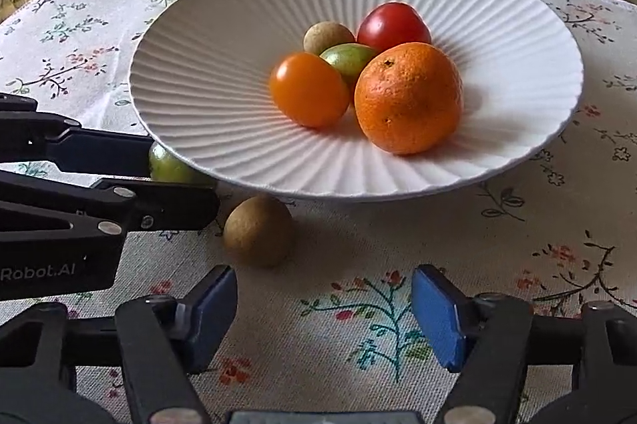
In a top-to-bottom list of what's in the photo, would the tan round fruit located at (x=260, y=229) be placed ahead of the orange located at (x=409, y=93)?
no
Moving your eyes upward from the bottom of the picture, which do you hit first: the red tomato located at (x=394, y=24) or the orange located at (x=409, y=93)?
the orange
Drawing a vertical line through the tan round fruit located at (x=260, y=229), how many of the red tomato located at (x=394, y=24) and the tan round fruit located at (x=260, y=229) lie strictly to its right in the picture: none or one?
one
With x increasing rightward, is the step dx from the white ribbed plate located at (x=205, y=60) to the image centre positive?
yes
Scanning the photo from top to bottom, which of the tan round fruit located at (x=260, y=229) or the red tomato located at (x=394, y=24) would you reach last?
the tan round fruit
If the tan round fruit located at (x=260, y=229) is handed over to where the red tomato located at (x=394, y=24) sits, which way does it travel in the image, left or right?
right
